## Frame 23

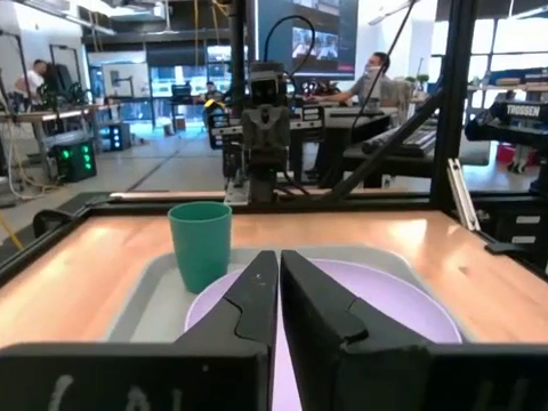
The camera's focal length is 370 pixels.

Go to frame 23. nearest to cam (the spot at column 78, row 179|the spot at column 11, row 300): the spot at column 11, row 300
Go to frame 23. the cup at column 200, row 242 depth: 0.439 m
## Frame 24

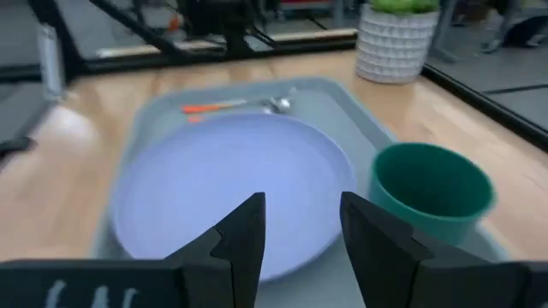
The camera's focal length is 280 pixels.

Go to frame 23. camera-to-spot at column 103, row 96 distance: 5.655 m
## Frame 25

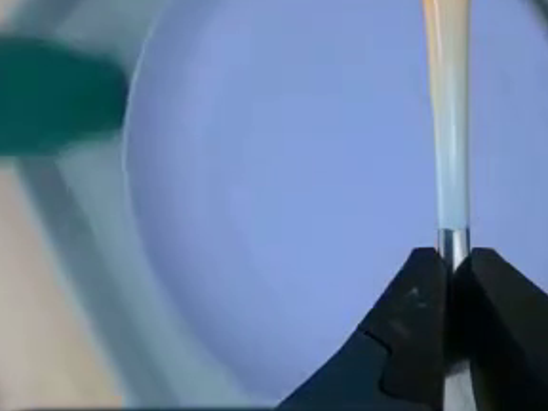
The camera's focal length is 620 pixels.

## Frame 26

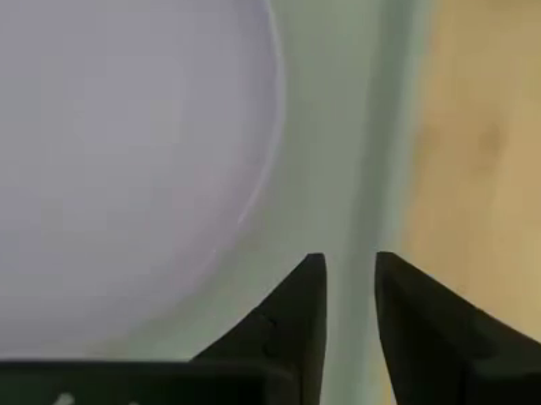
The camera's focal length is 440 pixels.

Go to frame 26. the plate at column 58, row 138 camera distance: 0.232 m
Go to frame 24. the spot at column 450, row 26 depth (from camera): 3.785 m
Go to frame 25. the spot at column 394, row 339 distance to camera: 0.068 m
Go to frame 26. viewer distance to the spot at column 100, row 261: 0.236 m
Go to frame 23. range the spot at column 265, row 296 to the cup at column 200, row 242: 0.375 m
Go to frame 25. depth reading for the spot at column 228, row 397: 0.392 m
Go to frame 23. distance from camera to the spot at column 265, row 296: 0.075 m
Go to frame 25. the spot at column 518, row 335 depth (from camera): 0.069 m
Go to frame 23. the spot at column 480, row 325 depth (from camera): 0.414 m
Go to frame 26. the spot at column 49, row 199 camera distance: 0.231 m
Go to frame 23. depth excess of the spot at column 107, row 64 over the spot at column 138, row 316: 5.163 m
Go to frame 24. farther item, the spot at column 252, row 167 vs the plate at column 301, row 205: the spot at column 252, row 167
